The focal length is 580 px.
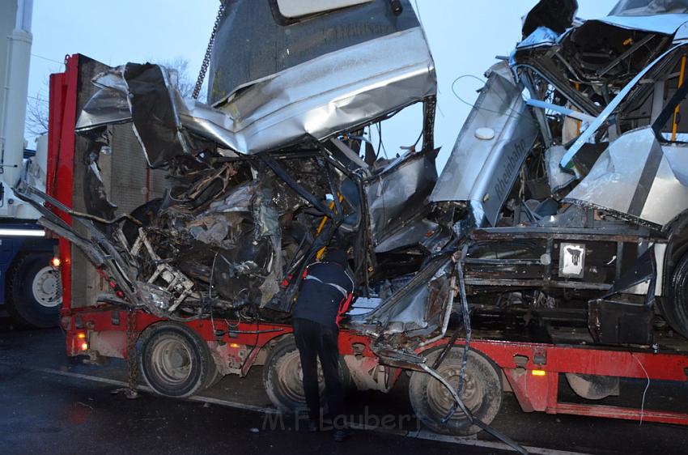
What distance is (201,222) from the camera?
17.0ft

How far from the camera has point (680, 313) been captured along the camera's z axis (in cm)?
448

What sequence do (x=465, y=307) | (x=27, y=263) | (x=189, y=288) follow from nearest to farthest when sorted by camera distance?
(x=465, y=307) → (x=189, y=288) → (x=27, y=263)

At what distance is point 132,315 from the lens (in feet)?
18.8

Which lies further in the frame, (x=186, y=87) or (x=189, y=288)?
(x=186, y=87)

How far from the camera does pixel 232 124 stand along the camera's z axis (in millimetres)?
4910

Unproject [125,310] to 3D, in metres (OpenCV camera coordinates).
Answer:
(-2.23, 0.85, 5.92)

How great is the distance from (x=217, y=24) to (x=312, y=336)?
3.18 m

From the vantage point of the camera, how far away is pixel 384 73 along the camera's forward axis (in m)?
4.76

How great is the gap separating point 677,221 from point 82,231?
5.24 meters

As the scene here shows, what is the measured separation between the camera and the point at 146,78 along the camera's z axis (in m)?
4.72

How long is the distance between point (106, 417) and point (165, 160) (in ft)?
7.73

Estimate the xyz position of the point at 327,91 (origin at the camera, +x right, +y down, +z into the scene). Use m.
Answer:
(-0.14, -1.12, 4.76)

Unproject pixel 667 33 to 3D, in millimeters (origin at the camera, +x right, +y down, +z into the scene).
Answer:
(2785, -1669, 4977)

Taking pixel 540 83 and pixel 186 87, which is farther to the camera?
pixel 186 87

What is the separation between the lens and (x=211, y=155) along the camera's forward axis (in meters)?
5.07

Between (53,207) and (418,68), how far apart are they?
3.79m

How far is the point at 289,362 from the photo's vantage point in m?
5.34

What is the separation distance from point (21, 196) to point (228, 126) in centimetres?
214

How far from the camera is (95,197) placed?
5426 millimetres

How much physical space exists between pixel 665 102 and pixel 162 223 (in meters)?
4.69

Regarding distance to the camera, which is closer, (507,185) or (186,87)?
(507,185)

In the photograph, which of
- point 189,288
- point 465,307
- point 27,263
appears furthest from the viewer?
point 27,263
